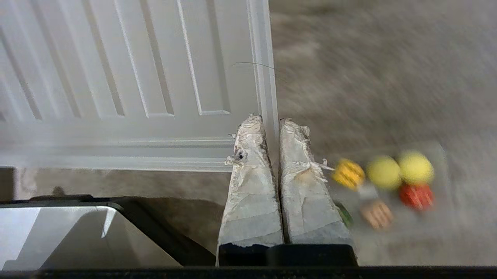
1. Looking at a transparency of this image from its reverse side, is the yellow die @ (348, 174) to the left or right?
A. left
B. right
A.
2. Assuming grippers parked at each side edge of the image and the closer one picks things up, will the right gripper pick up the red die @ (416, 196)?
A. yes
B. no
A.
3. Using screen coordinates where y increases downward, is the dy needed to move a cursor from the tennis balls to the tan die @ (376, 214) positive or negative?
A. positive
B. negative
A.
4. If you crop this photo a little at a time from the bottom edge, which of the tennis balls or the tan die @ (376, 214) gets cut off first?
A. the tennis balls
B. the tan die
B.
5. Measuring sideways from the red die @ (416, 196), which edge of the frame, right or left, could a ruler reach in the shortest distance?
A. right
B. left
A.
